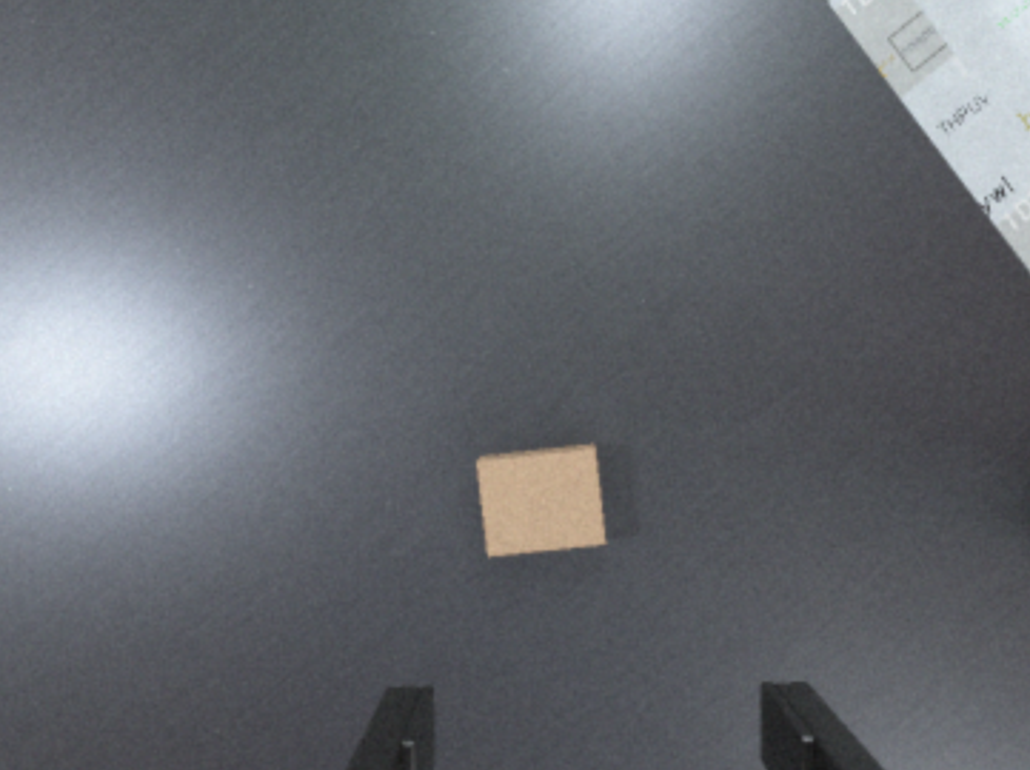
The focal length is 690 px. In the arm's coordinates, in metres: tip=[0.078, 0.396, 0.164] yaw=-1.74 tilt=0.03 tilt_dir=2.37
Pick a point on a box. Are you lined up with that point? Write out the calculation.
Box: at (540, 500)
Spot straight below the gripper: (569, 497)
Error right in the image ≈ -0.015 m
Error up in the image ≈ -0.001 m
Image right, in the arm's axes = (cos(yaw), sin(yaw)) = (cos(-1.74), sin(-1.74)) = (-0.168, -0.986)
Image up, in the arm's axes = (-sin(yaw), cos(yaw)) = (0.986, -0.168)
Move = error right × image right + error up × image up = -0.015 × (-0.168, -0.986) + (-0.001) × (0.986, -0.168) = (0.002, 0.015) m
New position = tip + move = (0.078, 0.396) + (0.002, 0.015) = (0.080, 0.411) m
Length of the move = √(0.002² + 0.015²) = 0.015 m
Lined up (within 0.02 m)? 0.015 < 0.02, so yes
